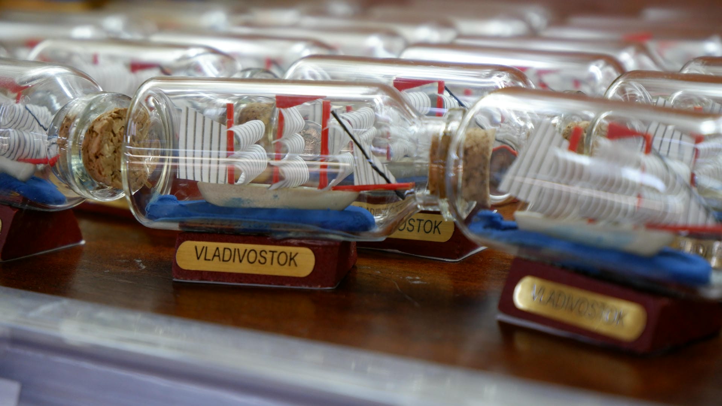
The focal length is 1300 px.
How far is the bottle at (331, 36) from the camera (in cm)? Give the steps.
Opposite edges: (232, 30), (406, 42)
Actual size ≈ 7.6 cm
Size in the image = √((406 − 232)² + (42 − 30)²) = 174 px
Distance = focal length × actual size / size in the image = 1300 × 7.6 / 174 = 56.8 cm
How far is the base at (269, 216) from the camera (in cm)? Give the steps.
Opposite edges: (146, 206), (375, 221)
Actual size ≈ 6.9 cm
Size in the image = √((375 − 146)² + (221 − 206)²) = 229 px
Distance = focal length × actual size / size in the image = 1300 × 6.9 / 229 = 39.2 cm
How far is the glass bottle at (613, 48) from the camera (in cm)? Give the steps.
Opposite edges: (454, 43), (658, 58)
Actual size ≈ 7.9 cm
Size in the image = √((658 − 454)² + (58 − 43)²) = 205 px
Distance = focal length × actual size / size in the image = 1300 × 7.9 / 205 = 50.1 cm
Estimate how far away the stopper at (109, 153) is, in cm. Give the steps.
Opposite edges: (116, 108), (116, 188)
Actual size ≈ 2.4 cm
Size in the image = 188 − 108 = 80 px
Distance = focal length × actual size / size in the image = 1300 × 2.4 / 80 = 39.0 cm
